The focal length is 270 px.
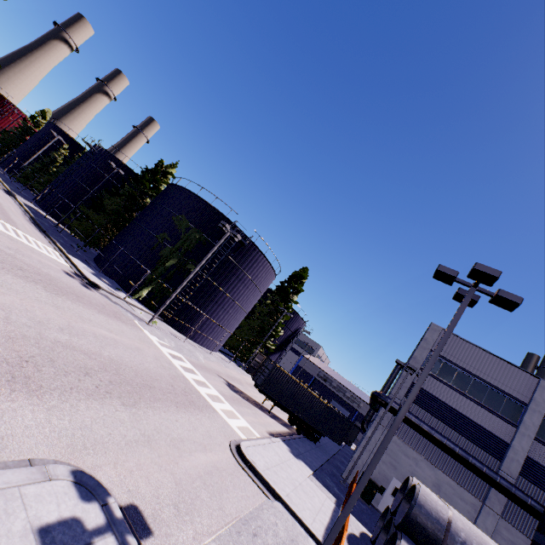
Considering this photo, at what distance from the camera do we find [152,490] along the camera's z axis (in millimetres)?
6613

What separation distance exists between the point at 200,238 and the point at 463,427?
27.8 meters

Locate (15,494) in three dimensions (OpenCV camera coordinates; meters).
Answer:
(-3.94, 3.41, 4.18)

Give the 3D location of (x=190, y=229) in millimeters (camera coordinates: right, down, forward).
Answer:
(-8496, -4446, 28172)

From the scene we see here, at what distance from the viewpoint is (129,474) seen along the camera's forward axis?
653cm

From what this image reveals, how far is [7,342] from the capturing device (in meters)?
7.67

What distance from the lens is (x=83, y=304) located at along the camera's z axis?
15.1 meters

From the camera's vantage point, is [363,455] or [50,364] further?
[363,455]

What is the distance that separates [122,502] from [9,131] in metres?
76.3

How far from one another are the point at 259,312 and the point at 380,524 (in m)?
32.8

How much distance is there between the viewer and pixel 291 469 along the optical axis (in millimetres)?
14219

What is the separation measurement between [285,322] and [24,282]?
38355 mm

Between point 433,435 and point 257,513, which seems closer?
point 257,513

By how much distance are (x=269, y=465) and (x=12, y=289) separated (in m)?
13.1

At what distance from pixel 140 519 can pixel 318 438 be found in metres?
23.2

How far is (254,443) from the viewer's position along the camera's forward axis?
13.7m

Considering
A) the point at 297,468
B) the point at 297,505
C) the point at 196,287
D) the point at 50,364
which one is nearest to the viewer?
the point at 50,364

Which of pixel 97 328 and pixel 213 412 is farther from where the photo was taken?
pixel 213 412

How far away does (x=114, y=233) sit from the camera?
34.7 metres

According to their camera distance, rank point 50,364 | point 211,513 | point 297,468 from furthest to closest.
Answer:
point 297,468 > point 50,364 > point 211,513

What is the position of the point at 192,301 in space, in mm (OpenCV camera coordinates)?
(-8200, 2993, 27766)

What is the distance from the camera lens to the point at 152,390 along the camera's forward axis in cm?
1155

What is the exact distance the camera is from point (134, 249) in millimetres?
27781
